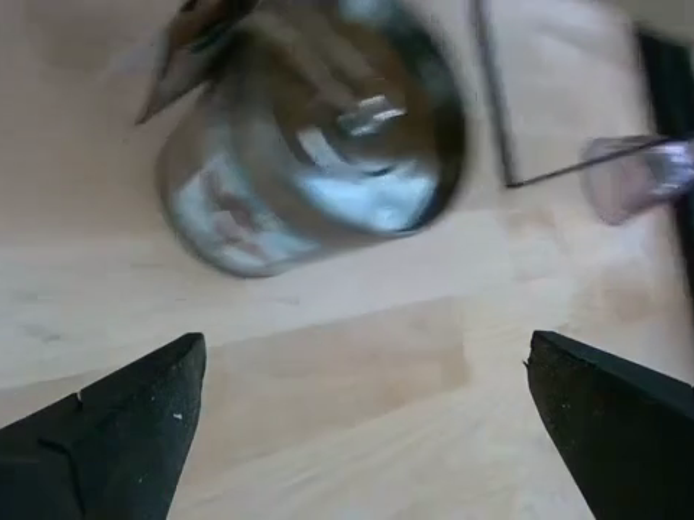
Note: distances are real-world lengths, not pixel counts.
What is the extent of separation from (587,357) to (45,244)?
165 mm

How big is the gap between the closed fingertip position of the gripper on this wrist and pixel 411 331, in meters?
0.14

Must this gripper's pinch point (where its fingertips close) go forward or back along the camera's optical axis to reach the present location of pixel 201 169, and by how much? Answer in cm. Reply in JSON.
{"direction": "forward", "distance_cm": 3.3}

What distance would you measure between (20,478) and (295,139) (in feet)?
0.29

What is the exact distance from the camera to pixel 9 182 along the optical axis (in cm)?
15.1

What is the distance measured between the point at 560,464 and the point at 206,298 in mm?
244

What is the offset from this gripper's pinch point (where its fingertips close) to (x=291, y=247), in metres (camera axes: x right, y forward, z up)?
(-0.021, 0.034, 0.024)

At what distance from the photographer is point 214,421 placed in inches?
7.03

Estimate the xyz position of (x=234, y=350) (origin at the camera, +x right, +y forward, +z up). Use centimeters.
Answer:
(-4.6, 18.8, -3.7)

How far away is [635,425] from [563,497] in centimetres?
25.9

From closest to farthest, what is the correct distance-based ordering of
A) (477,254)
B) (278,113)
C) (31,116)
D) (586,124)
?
(278,113)
(31,116)
(477,254)
(586,124)

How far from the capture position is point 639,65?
43.6 centimetres

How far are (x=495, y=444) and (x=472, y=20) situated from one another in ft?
0.85

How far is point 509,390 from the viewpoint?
27.6 cm

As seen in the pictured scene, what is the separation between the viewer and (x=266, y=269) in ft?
0.58

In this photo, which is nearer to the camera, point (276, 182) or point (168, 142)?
point (276, 182)

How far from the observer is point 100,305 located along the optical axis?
0.531 feet

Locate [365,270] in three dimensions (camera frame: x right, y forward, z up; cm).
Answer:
(0.8, 23.0, -0.5)

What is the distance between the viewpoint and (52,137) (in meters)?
0.16

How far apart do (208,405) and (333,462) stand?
2.51 inches

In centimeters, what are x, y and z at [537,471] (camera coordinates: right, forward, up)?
(11.2, 28.0, -12.5)

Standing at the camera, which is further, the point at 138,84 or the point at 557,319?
the point at 557,319

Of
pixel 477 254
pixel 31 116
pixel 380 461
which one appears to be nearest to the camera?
pixel 31 116

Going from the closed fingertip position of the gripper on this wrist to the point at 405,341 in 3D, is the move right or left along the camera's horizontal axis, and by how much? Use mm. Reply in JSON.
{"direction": "right", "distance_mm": 26}

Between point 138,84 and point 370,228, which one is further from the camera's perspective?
point 138,84

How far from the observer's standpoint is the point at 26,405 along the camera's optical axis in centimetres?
14.5

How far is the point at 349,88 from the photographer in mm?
120
